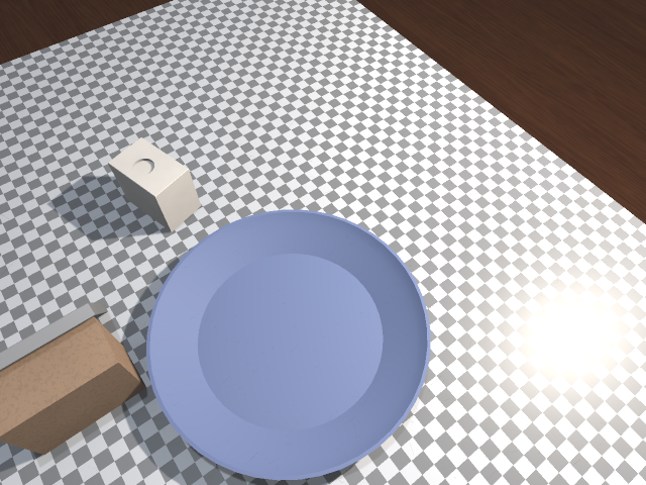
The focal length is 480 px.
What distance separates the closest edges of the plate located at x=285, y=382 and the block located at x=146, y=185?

around 0.05 m

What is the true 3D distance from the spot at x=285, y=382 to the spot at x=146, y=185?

around 0.25 m

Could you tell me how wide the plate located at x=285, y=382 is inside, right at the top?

around 0.27 m

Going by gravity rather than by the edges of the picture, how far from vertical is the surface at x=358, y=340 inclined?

around 90°

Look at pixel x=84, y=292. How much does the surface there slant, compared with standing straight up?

around 90°

